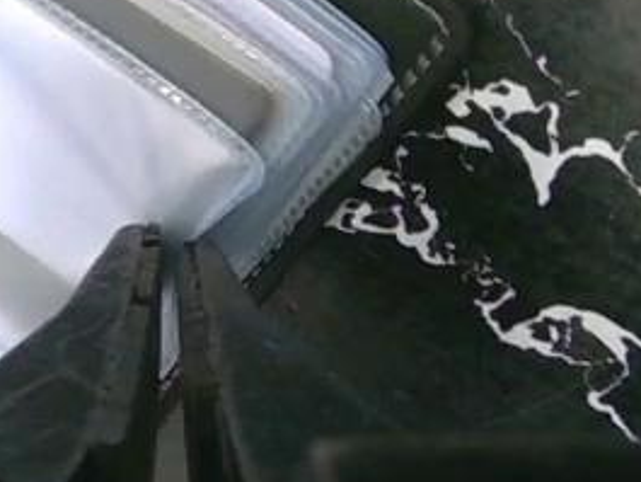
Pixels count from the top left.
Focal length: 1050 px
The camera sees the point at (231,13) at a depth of 13.6 cm.
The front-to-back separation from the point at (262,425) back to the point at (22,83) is 6.3 cm.
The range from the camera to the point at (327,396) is 9.0 cm.
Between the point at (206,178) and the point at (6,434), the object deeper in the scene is the point at (206,178).
